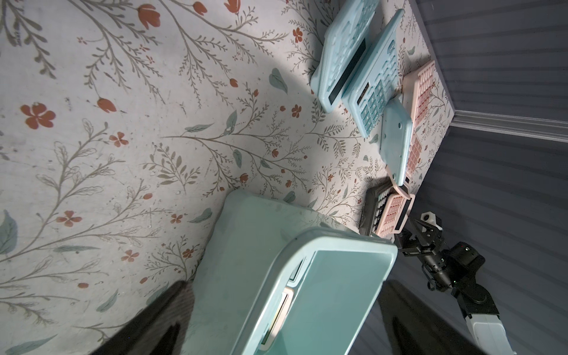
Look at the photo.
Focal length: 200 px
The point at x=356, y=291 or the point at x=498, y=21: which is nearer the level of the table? The point at x=498, y=21 is lower.
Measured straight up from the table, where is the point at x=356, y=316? It's 0.134 m up.
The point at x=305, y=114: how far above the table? Its height is 0.000 m.
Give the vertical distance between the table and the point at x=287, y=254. It's 0.140 m up.
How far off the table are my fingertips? The tips are 0.166 m up.
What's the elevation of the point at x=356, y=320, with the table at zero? Its height is 0.137 m.
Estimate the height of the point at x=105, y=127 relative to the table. Its height is 0.000 m.
